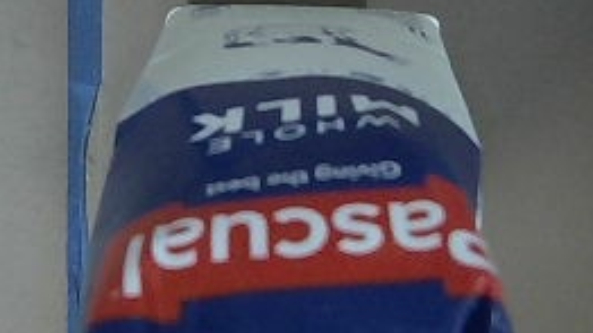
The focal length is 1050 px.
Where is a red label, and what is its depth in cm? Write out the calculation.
Position in the image: (410, 232)
Edge pixels: (101, 263), (480, 238)
Size in the image = √((480 − 101)² + (263 − 238)²) = 380 px
Real size ≈ 5.5 cm
Distance from the camera = focal length × real size / size in the image = 1050 × 5.5 / 380 = 15.2 cm
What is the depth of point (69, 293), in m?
0.329
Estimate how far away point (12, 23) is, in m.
0.303
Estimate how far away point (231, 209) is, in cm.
15.7
